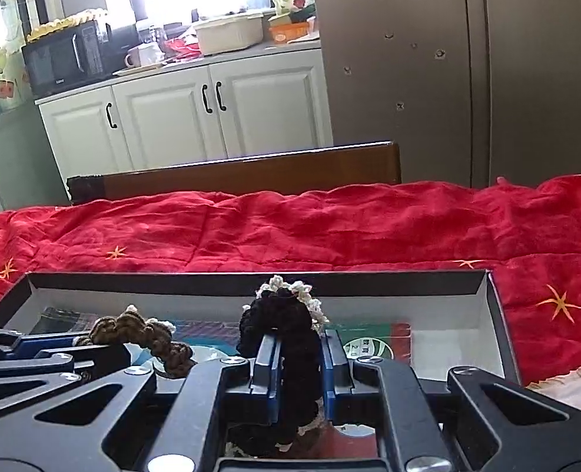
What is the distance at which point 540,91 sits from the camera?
3.318 feet

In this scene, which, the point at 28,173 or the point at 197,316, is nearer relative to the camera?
the point at 197,316

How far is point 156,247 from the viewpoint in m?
0.364

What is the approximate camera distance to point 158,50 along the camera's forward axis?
5.317 feet

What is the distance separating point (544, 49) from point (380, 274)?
3.562 ft

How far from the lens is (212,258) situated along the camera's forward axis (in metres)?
0.336

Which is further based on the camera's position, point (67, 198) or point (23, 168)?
point (67, 198)

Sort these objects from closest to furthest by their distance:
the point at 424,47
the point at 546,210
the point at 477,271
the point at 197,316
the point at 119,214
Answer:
1. the point at 477,271
2. the point at 197,316
3. the point at 546,210
4. the point at 119,214
5. the point at 424,47

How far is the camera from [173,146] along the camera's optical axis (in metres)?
1.728

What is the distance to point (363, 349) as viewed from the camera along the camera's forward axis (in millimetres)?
225

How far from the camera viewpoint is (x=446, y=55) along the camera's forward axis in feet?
3.381

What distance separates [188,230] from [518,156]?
41.77 inches

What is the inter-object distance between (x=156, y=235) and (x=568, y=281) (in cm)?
33.1

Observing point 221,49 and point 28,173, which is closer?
point 221,49

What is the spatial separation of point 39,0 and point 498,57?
2139 millimetres

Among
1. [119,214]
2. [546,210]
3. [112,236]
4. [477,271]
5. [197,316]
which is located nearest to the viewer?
[477,271]

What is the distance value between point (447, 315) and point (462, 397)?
156mm

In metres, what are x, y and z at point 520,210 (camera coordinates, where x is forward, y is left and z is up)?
(0.319, -0.185, 0.021)

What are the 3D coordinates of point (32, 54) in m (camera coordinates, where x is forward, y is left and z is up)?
(1.620, 1.182, 0.821)

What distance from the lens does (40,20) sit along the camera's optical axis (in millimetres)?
1798

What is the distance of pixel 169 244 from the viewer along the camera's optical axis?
0.369 m

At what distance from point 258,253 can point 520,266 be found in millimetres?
194

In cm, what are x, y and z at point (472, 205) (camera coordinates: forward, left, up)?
(34.6, -15.3, 2.5)
